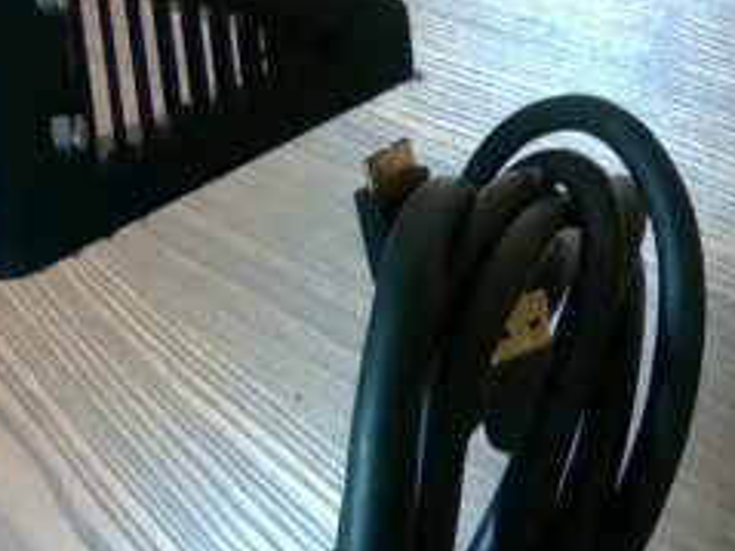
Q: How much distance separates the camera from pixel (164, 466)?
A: 45.9 centimeters
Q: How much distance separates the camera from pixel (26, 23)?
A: 14.5 centimeters
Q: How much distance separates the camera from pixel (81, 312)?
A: 51.3 centimeters
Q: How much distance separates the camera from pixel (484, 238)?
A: 10.0 centimeters
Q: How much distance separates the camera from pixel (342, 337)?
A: 39.9 centimeters
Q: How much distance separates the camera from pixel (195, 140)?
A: 16.1 centimeters
